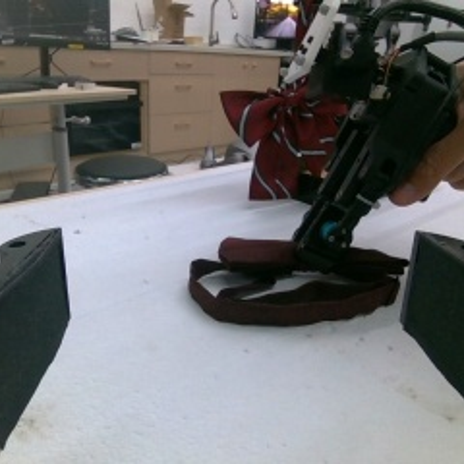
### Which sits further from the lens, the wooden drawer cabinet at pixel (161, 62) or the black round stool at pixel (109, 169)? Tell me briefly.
The more distant is the wooden drawer cabinet.

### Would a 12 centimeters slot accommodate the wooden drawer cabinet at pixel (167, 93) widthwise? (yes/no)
no

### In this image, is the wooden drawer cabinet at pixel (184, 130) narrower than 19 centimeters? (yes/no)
no

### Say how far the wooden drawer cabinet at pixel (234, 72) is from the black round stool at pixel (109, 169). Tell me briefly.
About 218 centimeters apart.

